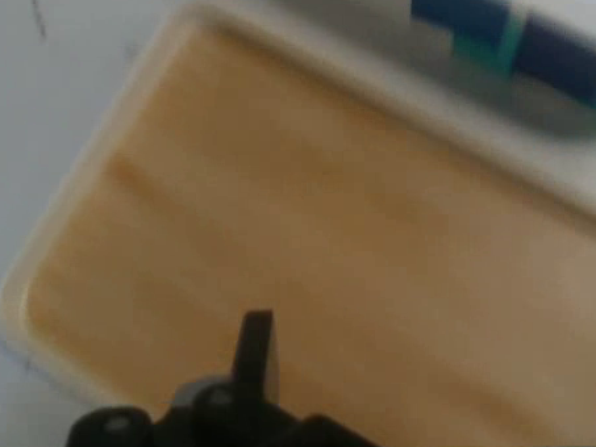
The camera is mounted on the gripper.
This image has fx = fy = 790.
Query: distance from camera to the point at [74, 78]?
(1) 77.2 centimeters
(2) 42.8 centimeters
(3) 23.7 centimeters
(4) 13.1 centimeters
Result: (2) 42.8 centimeters
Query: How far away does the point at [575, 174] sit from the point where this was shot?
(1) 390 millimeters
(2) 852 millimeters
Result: (1) 390 millimeters
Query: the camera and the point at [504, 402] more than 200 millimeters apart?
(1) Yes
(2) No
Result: (1) Yes
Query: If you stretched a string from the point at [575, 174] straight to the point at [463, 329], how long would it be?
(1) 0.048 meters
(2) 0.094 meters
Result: (2) 0.094 meters
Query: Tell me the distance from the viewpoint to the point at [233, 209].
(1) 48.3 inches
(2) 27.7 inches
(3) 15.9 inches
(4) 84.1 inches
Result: (3) 15.9 inches
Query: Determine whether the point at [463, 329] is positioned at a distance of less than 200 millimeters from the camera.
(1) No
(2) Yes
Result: (1) No
